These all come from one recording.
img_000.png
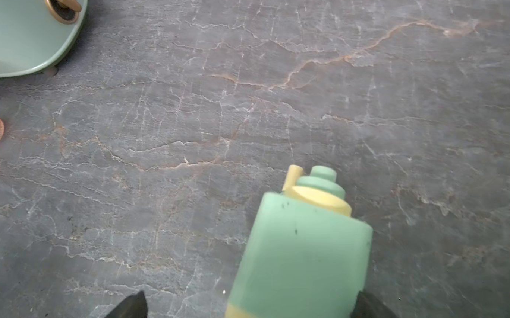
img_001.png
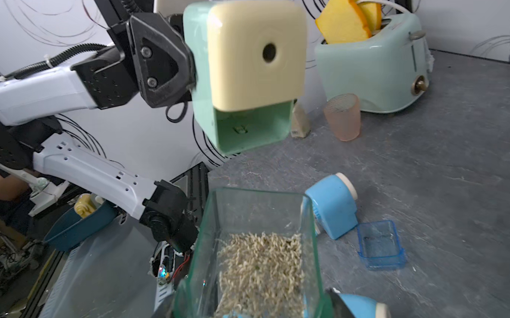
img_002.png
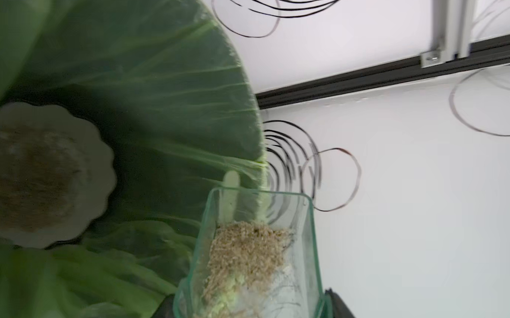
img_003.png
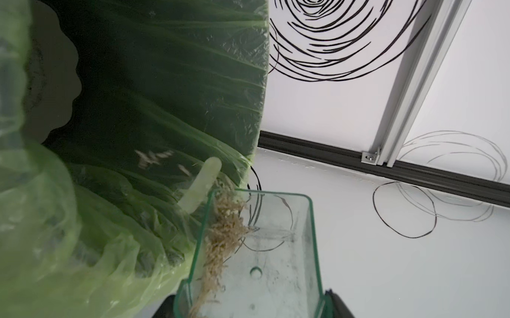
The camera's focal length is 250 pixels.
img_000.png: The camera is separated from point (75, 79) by 284 mm.
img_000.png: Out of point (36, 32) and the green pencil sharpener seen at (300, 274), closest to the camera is the green pencil sharpener seen at (300, 274).
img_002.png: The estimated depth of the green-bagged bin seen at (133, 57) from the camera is 199 mm.
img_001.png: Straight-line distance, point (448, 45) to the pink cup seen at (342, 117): 399 mm.
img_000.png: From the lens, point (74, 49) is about 306 mm away.
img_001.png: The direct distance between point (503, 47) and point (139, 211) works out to 814 mm.
